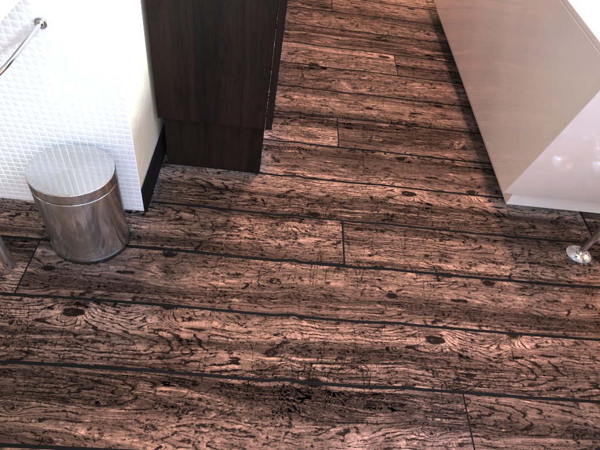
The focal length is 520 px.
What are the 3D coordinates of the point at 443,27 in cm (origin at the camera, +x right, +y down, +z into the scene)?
(78, -120, 284)

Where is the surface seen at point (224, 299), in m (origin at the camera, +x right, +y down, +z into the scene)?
(-0.21, 0.15, 1.47)

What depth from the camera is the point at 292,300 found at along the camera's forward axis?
59.1 inches

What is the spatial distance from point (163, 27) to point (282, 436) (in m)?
1.12

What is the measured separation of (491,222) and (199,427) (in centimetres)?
121

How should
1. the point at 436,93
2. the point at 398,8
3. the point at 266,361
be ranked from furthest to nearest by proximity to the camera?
the point at 398,8
the point at 436,93
the point at 266,361

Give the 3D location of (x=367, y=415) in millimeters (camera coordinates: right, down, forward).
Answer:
(169, 427, 1309)

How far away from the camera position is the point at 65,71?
125 centimetres

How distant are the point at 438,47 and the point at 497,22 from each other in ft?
2.62

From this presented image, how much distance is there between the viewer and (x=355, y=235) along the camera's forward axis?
1706 mm

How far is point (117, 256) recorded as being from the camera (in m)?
1.52

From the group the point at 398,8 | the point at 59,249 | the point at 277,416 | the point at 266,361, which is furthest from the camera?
the point at 398,8

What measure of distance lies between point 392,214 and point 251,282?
58 centimetres

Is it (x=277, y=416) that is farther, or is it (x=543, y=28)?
(x=543, y=28)

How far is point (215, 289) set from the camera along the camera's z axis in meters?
1.49

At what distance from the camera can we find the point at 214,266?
1.55 m

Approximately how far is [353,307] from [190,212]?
0.61 metres

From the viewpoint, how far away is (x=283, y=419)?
1.27 m

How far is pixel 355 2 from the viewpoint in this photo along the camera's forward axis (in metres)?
3.00

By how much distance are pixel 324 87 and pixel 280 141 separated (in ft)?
1.56

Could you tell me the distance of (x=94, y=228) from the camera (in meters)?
1.38

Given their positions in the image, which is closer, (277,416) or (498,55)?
(277,416)
